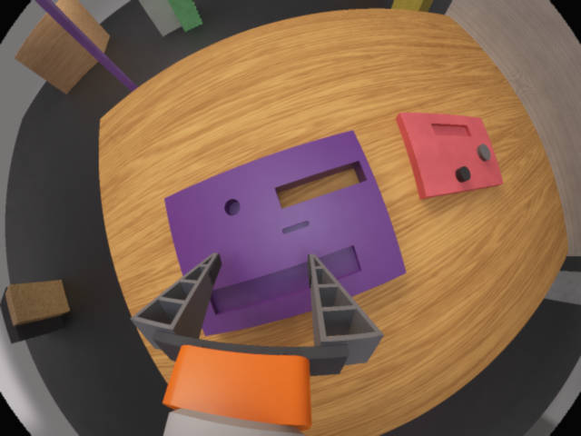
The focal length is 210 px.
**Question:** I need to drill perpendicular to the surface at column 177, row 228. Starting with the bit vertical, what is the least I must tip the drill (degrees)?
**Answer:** 0°

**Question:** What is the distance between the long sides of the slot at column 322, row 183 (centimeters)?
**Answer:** 1.8 centimeters

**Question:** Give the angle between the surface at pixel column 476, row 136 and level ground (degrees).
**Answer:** 0°

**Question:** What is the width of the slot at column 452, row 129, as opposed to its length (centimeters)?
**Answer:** 1.5 centimeters

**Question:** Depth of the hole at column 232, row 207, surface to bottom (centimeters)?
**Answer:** 1.3 centimeters

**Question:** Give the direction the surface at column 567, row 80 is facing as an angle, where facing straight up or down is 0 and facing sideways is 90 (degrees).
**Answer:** 90°

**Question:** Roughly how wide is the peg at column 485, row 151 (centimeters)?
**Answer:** 2.1 centimeters

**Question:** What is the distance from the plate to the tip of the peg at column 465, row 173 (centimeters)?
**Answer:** 1.0 centimeters

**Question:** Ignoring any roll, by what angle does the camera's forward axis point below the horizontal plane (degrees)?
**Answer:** 83°

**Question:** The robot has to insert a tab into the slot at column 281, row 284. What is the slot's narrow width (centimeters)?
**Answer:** 2.2 centimeters

